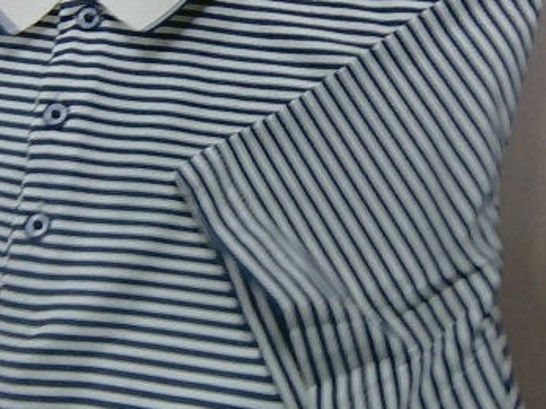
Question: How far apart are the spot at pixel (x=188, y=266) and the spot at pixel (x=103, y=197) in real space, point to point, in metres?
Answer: around 0.051 metres

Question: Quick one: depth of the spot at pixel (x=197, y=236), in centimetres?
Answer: around 32.0 centimetres

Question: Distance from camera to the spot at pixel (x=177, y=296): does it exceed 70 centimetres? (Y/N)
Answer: N

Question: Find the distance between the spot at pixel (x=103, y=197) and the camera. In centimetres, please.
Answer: around 33.2 centimetres

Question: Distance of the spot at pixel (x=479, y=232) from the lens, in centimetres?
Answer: around 28.3 centimetres

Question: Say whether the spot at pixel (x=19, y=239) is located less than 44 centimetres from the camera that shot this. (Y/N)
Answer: Y

